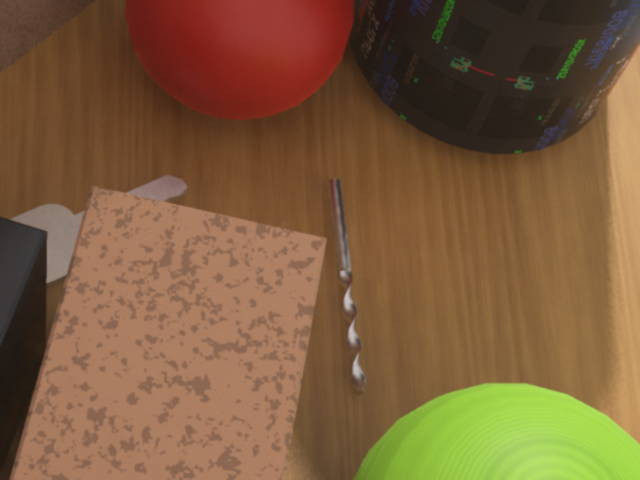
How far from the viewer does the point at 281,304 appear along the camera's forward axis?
303 millimetres

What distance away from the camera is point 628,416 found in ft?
1.238

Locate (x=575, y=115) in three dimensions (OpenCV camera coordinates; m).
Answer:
(0.072, -0.035, 0.395)

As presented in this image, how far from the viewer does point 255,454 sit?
287 mm

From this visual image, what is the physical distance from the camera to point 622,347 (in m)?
0.387

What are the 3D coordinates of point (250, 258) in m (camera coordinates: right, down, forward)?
(-0.015, 0.004, 0.307)

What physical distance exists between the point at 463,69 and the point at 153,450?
0.143 meters

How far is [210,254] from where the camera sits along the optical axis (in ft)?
1.004

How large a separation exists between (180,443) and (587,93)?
0.536 ft

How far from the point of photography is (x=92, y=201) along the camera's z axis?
307mm

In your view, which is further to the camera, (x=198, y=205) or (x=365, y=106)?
(x=365, y=106)

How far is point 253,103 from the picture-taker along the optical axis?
0.370 metres

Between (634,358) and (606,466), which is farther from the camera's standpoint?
(634,358)

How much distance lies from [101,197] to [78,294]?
2.4 cm

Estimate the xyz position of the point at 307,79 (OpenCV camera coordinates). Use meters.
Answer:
(-0.003, -0.042, 0.370)

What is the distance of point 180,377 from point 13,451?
7.3 cm

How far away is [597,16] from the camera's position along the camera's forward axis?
0.347 m

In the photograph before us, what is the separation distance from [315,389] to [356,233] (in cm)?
4.8

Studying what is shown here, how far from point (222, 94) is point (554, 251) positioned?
105 mm

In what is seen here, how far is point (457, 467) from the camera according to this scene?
0.290m

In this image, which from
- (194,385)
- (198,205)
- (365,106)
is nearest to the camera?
(194,385)

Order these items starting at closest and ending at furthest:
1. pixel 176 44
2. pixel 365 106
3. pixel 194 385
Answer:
pixel 194 385
pixel 176 44
pixel 365 106
